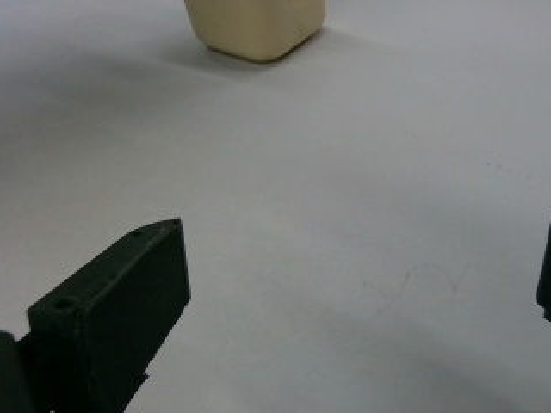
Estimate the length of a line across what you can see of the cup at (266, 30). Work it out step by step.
Physical size ≈ 8.7 cm
Edge pixels: (195, 30), (315, 30)
Size in the image = 315 - 195 = 120 px
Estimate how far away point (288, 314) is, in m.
0.14
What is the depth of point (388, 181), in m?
0.18
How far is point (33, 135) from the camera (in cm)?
22.9
